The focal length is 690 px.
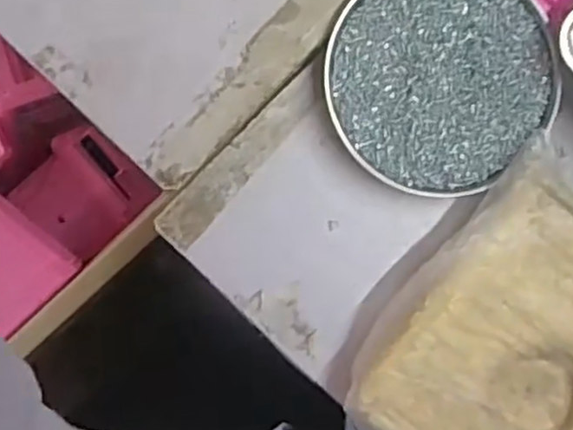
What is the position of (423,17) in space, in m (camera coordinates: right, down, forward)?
(0.081, -0.117, 0.408)

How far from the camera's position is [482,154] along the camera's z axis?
411 mm

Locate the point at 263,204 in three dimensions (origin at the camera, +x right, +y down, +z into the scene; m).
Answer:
(-0.013, -0.007, 0.425)

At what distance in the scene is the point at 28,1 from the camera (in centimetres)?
41.1

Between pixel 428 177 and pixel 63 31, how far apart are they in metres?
0.231

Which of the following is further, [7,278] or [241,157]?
[7,278]

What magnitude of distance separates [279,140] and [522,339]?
18.8cm

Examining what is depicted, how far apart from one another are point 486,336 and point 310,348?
0.106 meters

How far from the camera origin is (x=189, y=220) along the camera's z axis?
42.6 cm

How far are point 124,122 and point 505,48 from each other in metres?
0.230

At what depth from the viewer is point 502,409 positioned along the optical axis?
0.415 meters

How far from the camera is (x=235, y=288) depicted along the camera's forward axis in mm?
427

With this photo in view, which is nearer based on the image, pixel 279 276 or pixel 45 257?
pixel 279 276

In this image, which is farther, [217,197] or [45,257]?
[45,257]

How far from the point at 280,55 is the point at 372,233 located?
12.0 cm

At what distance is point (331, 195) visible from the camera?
0.425m

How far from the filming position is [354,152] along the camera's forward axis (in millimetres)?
403

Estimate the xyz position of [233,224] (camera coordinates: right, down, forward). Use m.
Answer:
(-0.032, 0.006, 0.425)

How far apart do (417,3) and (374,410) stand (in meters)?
0.239

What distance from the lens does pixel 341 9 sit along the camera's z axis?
0.408 metres

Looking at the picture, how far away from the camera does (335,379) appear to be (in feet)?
1.397
